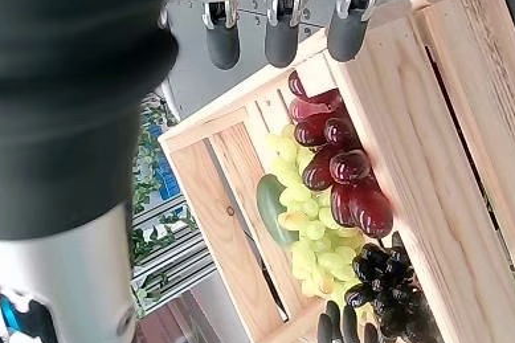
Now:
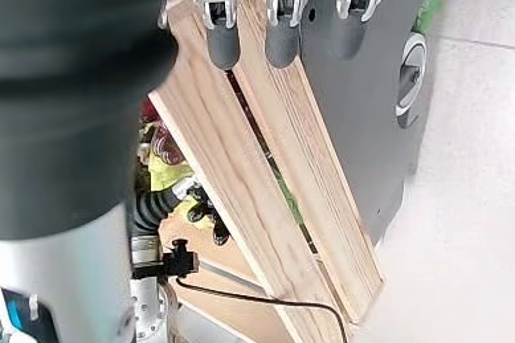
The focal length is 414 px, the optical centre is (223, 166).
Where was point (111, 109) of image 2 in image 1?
on the gripper
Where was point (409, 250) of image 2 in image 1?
out of view
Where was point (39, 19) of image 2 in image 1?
on the gripper
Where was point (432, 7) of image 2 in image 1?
out of view
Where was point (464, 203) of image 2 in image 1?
out of view
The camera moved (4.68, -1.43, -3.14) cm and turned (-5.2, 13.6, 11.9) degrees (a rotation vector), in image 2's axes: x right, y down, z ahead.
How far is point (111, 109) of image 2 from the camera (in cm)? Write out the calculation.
In image 1: it moves with the camera, so can't triangulate
Depth ≈ 6.1 cm
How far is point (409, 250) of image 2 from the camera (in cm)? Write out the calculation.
In image 1: out of view, so can't triangulate
Depth ≈ 106.3 cm
